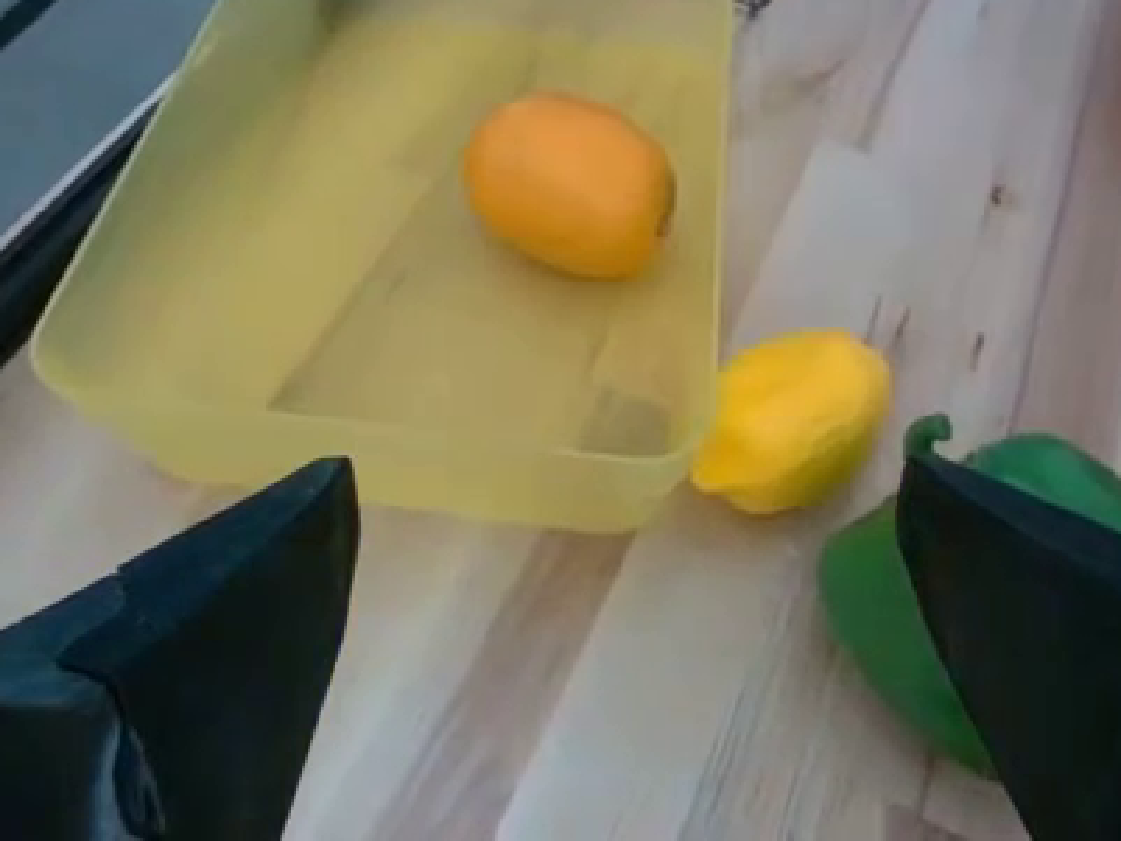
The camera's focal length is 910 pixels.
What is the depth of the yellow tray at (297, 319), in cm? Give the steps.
Physical size: about 21.0 cm
Edge pixels: (130, 167), (717, 220)
Apparent size = sqrt((717 - 130)^2 + (220 - 167)^2) = 589 px
Distance from the camera = focal length * physical size / apparent size = 910 * 21.0 / 589 = 32.4 cm
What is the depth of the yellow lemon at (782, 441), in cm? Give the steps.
Physical size: about 6.0 cm
Edge pixels: (750, 513), (833, 330)
Apparent size = sqrt((833 - 750)^2 + (513 - 330)^2) = 201 px
Distance from the camera = focal length * physical size / apparent size = 910 * 6.0 / 201 = 27.2 cm
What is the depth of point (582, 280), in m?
0.337
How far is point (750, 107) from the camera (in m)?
0.389
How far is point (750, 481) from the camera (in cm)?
25.9
